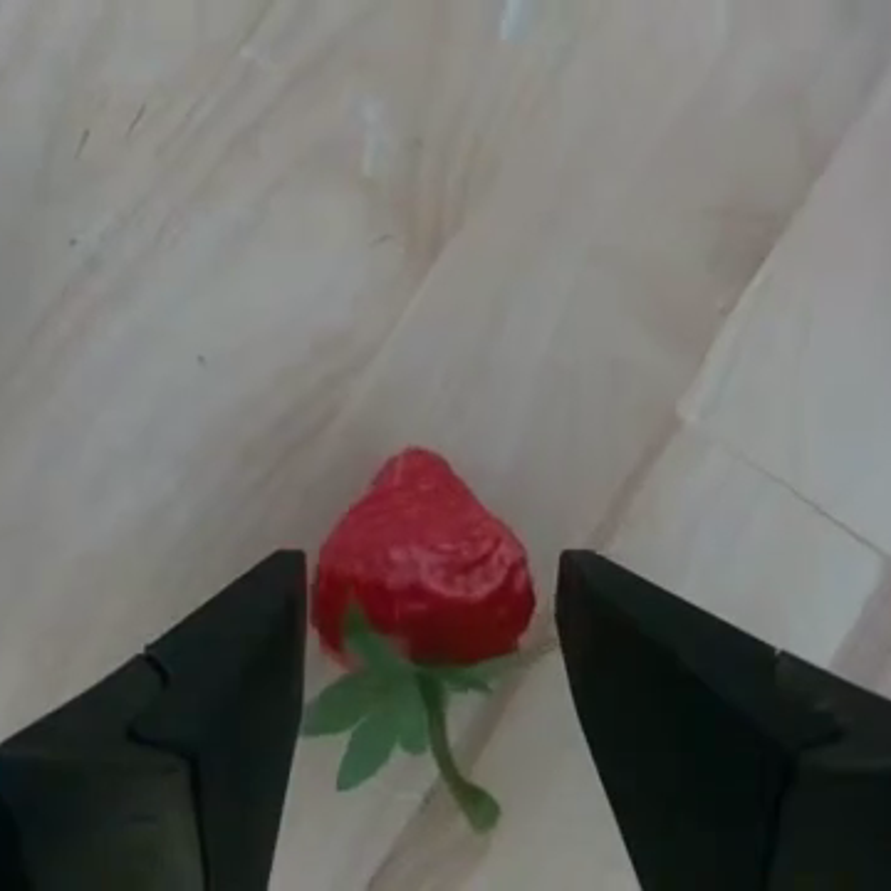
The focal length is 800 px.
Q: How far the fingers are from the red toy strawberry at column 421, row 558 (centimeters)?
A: 0.9 centimeters
